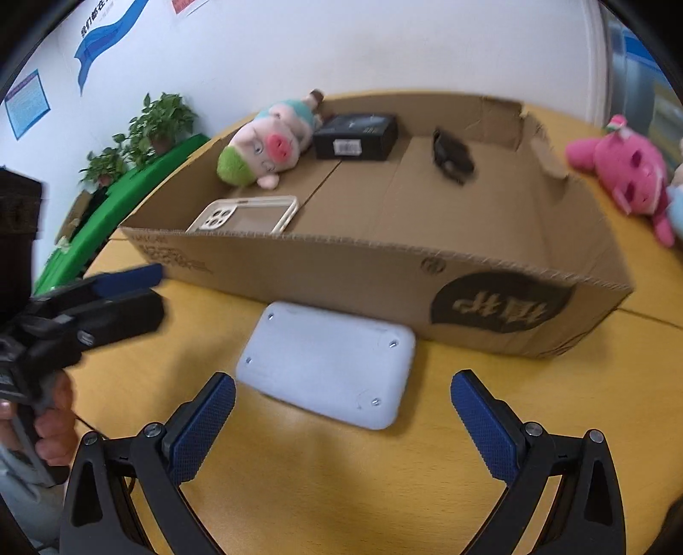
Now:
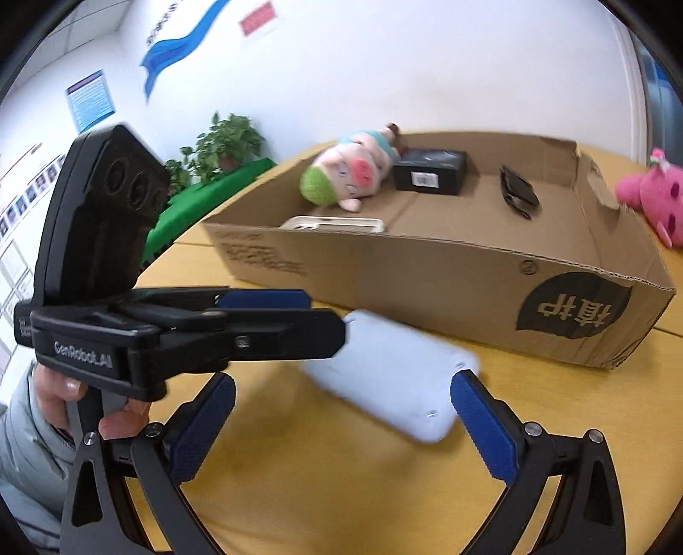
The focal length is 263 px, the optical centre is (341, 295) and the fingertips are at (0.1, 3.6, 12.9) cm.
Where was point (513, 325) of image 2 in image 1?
[427, 319]
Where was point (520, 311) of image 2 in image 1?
[431, 306]
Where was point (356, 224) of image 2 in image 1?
[272, 205]
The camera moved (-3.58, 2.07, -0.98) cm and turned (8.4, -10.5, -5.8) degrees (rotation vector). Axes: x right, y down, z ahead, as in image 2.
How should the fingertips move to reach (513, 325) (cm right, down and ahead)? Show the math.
Match in image 1: (427, 319)
Lens distortion: too large to triangulate
Depth by eye ≈ 13.5 cm
Right of the camera ≈ 10.5 cm
Down from the camera ≈ 1.8 cm
Offset = (right, down, depth) - fingertips = (10.5, 1.8, 13.5) - (0.1, 3.6, 12.9) = (10.4, -1.8, 0.6) cm
Would closing now pinch that exact spot? no
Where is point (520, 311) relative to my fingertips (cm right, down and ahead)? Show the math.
Match in image 1: (431, 306)
Lens distortion: large, but it has little effect on this depth
With the camera's turn undone = (431, 306) rotated by (-8.4, 10.5, 5.8) degrees = (488, 361)
Shift in y = 361 - 311 = 50 px
Pixels from centre = 361 - 295 = 66 px
Depth = (focal length · move down - pixels from centre · move ahead) / shift = (263 · 2.07 - 66 · (-0.98)) / 50 = (544.41 - (-64.68)) / 50 = 609.09 / 50 = 12.2 cm
Right of the camera ≈ 10.0 cm
Down from the camera ≈ 0.8 cm
Offset = (right, down, depth) - fingertips = (10.0, 0.8, 12.2) - (0.1, 3.6, 12.9) = (9.9, -2.8, -0.7) cm
Would closing now pinch that exact spot? no
